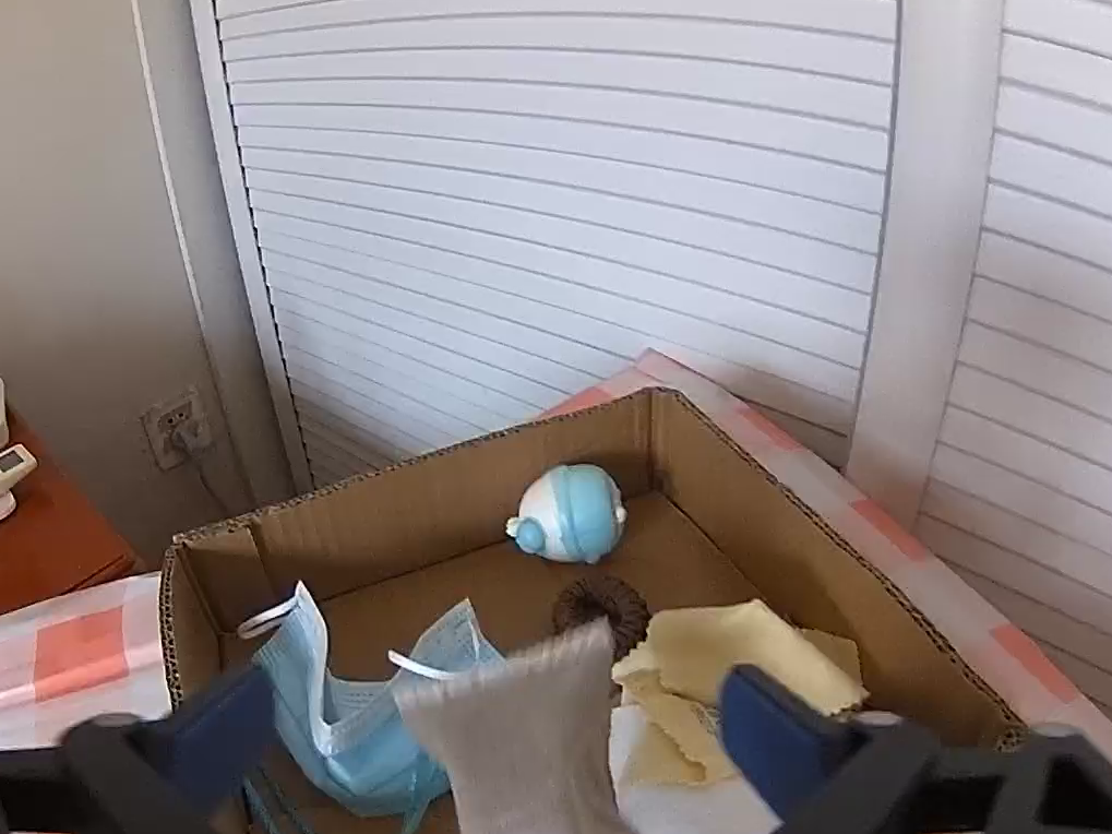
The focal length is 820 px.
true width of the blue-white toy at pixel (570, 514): 4.9 cm
